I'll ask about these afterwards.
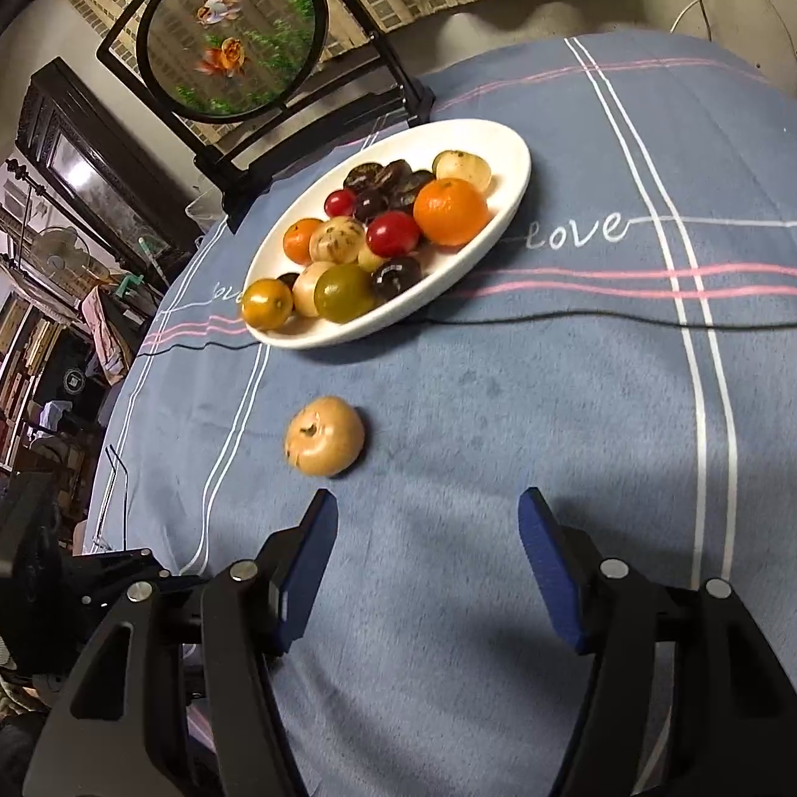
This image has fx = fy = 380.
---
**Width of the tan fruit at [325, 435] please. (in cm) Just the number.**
4.6

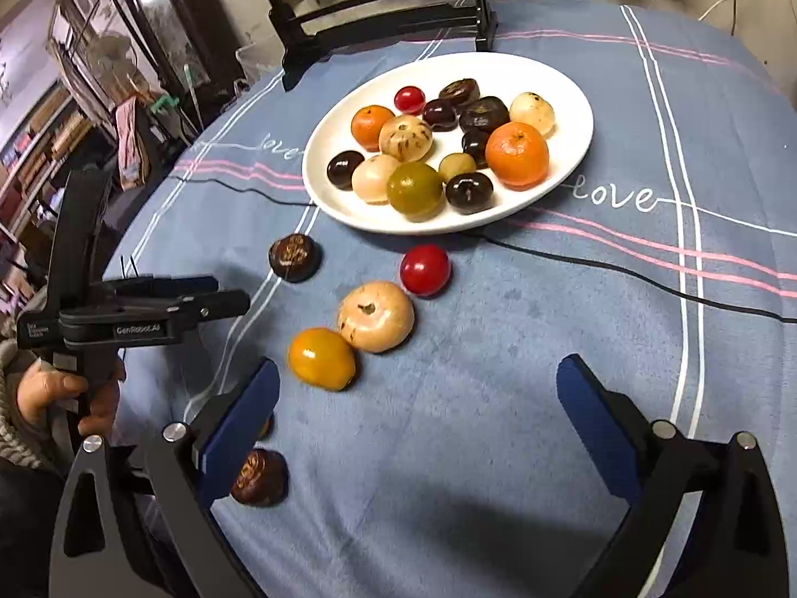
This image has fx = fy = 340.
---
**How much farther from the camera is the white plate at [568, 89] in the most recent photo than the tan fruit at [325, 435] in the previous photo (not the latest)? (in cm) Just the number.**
6.9

